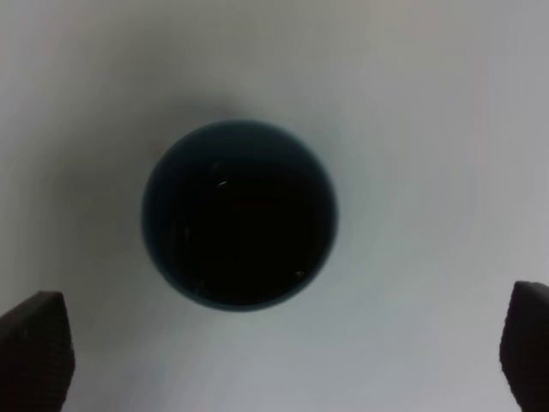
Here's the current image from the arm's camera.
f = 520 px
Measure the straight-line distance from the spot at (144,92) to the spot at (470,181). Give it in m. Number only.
0.211

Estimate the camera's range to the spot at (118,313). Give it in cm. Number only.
29.9

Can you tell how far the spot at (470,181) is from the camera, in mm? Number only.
324

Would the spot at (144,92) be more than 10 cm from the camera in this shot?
Yep

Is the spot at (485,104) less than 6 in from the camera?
Nope

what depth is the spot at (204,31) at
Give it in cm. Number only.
34.5

